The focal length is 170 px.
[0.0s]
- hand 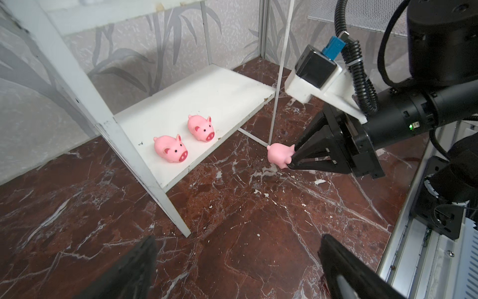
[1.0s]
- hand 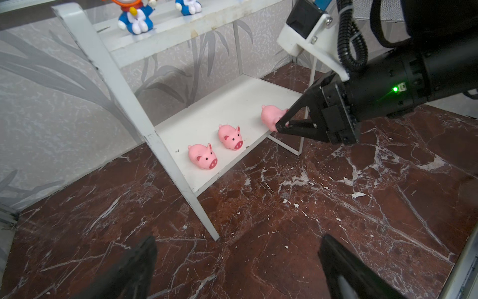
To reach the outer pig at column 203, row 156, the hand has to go left.
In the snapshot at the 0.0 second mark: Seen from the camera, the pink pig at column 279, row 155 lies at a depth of 25.3 centimeters.
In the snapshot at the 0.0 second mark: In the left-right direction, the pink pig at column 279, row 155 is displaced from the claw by 6.5 centimeters to the right.
